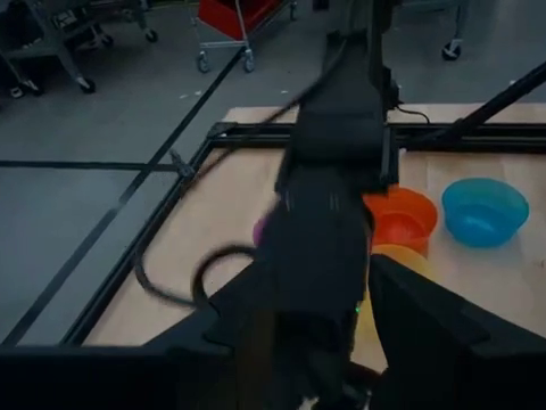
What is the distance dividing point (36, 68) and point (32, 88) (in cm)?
21.2

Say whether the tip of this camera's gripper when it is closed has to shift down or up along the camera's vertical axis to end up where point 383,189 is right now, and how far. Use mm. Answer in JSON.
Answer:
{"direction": "up", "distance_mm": 30}

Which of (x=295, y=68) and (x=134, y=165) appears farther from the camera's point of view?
(x=295, y=68)

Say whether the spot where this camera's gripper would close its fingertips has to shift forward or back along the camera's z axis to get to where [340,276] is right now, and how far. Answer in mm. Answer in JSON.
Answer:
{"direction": "forward", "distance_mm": 75}

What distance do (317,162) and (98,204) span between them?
2.086 m

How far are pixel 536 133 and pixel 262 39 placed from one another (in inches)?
128.72

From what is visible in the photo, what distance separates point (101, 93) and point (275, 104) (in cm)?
168.6

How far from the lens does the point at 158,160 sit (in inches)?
91.01

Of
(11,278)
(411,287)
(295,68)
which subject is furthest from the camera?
(295,68)

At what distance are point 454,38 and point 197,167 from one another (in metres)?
2.606

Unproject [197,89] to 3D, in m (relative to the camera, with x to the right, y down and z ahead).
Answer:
(-0.600, -0.922, 2.981)

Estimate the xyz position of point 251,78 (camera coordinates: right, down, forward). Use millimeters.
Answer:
(-164, -1007, 2941)

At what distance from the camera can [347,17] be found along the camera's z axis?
0.313 m

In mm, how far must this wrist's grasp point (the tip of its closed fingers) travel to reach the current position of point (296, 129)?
183

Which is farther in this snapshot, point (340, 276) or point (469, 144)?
point (469, 144)

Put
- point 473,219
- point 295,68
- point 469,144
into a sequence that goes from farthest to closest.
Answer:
point 295,68 > point 469,144 > point 473,219

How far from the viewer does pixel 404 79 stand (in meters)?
2.532

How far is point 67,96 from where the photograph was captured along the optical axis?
11.047ft

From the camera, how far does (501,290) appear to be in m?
0.472

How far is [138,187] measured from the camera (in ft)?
7.018

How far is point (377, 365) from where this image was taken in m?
0.436

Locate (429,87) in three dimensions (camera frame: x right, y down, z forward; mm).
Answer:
(1041, -783, 2393)

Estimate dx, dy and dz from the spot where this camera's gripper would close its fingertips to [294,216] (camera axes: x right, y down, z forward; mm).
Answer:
(-5, -14, 85)

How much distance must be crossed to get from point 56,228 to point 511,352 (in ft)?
7.511

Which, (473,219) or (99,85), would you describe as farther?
(99,85)

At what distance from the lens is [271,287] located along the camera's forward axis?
87 millimetres

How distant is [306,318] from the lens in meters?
0.189
